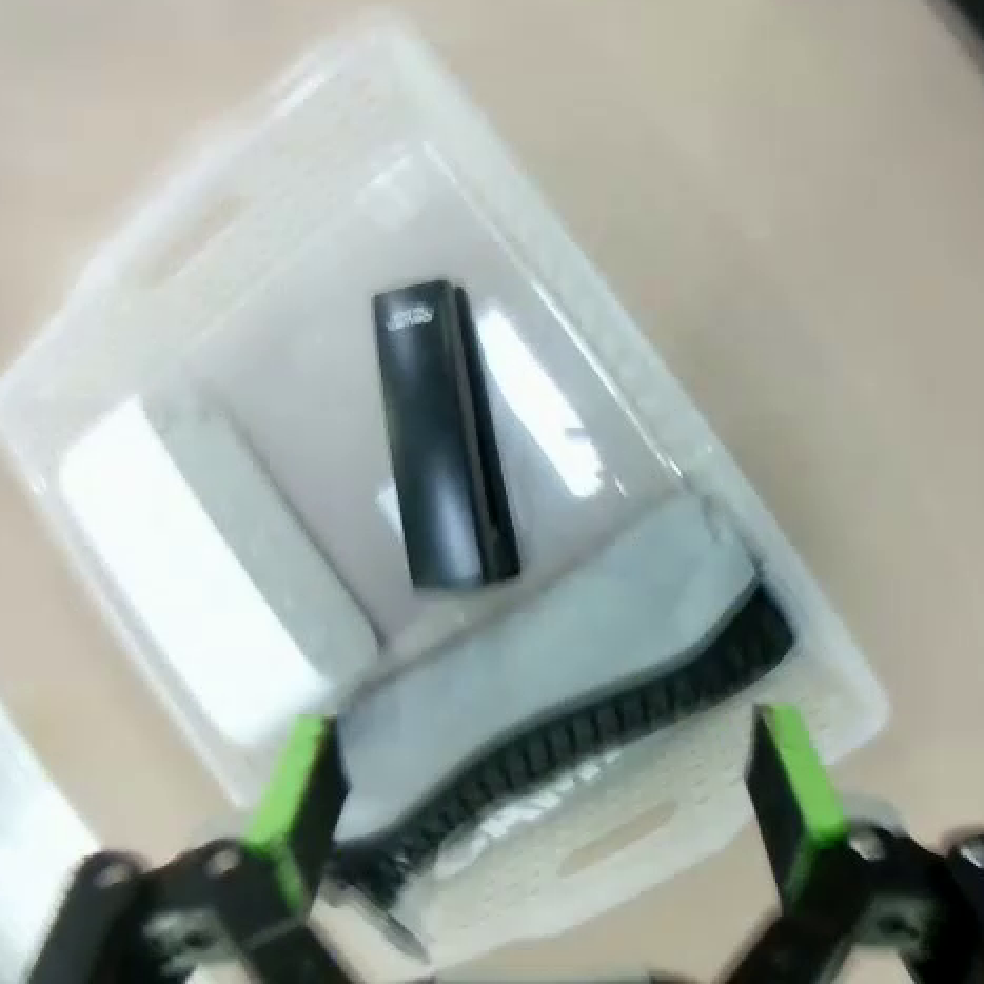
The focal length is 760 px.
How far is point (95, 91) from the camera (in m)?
0.318
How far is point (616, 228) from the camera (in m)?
0.292
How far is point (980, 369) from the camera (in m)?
0.275
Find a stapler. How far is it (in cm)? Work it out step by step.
Pixel: (445, 439)
Edge pixels: (415, 285), (469, 587)
Span in pixels = √((469 − 415)² + (587 − 285)²) = 307 px
True span ≈ 11.1 cm
Depth = focal length × true span ÷ span in pixels = 760 × 11.1 ÷ 307 = 27.5 cm
